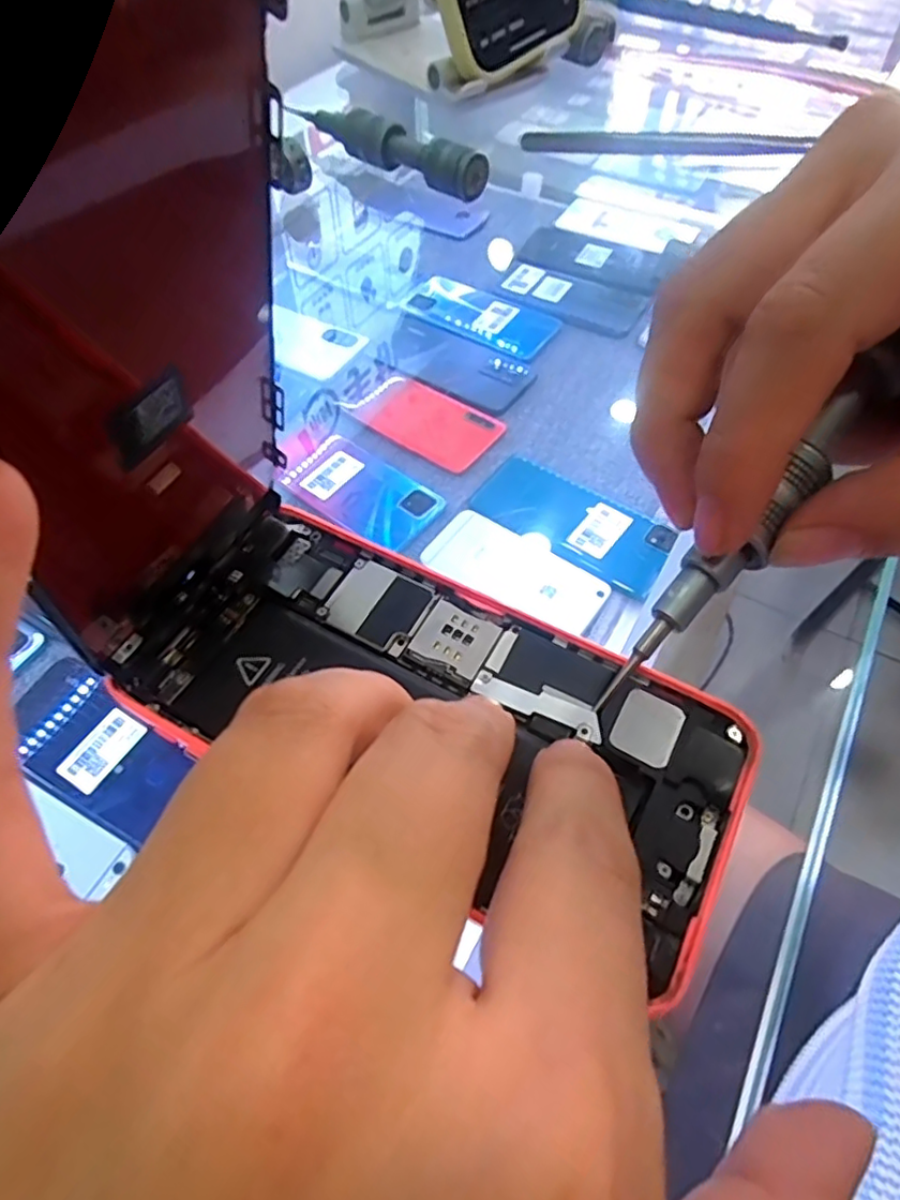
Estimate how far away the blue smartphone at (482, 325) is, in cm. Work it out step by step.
Edges: (416, 290), (547, 345)
True size across the view ≈ 14.7 cm
Size in pixels = √((547 - 416)² + (345 - 290)²) = 142 px
Focal length ≈ 650 px
Distance = focal length × true size / size in pixels = 650 × 14.7 / 142 = 67.3 cm
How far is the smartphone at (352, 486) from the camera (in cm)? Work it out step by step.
Edges: (302, 460), (424, 530)
True size across the view ≈ 11.6 cm
Size in pixels = √((424 - 302)² + (530 - 460)²) = 141 px
Distance = focal length × true size / size in pixels = 650 × 11.6 / 141 = 53.5 cm
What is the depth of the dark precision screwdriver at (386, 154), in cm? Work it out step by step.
Edges: (287, 108), (486, 187)
True size across the view ≈ 8.9 cm
Size in pixels = √((486 - 287)² + (187 - 108)²) = 214 px
Distance = focal length × true size / size in pixels = 650 × 8.9 / 214 = 27.0 cm
